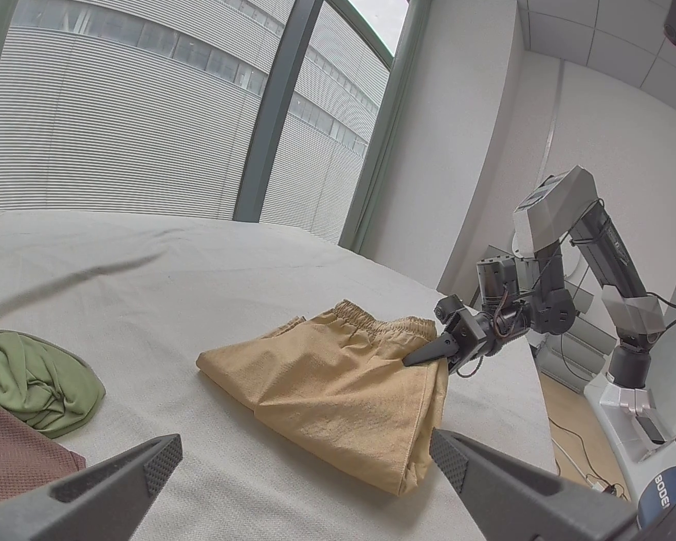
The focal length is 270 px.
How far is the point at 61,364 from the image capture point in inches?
6.11

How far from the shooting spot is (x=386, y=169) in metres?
2.102

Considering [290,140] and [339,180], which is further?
[339,180]

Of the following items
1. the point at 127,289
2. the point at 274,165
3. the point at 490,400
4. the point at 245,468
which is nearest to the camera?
the point at 245,468

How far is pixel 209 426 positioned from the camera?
207 millimetres

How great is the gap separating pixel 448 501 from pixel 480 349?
18.6 cm

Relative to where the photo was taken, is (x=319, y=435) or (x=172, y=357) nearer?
(x=319, y=435)

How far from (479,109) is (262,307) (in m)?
2.232

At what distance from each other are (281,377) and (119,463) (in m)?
0.217

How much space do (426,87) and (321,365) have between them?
7.885ft

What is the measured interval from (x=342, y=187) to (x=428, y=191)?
26.32 inches

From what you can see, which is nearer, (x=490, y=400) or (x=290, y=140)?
(x=490, y=400)

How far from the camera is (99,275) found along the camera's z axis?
0.359 m

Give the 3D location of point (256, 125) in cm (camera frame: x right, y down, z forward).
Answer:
(-43.1, -82.5, 137.3)

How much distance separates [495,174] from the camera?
2278mm

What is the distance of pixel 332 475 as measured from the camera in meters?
0.205

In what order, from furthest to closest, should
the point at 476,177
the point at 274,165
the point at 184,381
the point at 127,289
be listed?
1. the point at 476,177
2. the point at 274,165
3. the point at 127,289
4. the point at 184,381

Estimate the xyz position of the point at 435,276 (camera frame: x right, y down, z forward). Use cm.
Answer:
(76.6, 3.6, 206.3)

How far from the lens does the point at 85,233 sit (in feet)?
1.689

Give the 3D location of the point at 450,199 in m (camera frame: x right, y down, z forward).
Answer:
(0.855, -0.545, 1.977)

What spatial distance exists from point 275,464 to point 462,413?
12.15 inches

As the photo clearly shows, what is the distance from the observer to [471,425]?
34.4 cm

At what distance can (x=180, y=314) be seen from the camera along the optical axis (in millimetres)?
357
